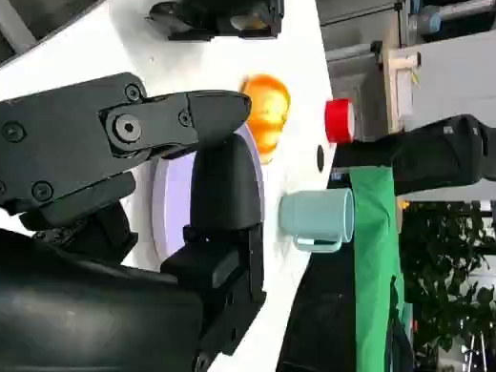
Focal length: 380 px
Measured from the camera, the mug located at x=312, y=216 is 53 cm away.
Width-wise, the mug located at x=312, y=216 comes in at 11 cm.
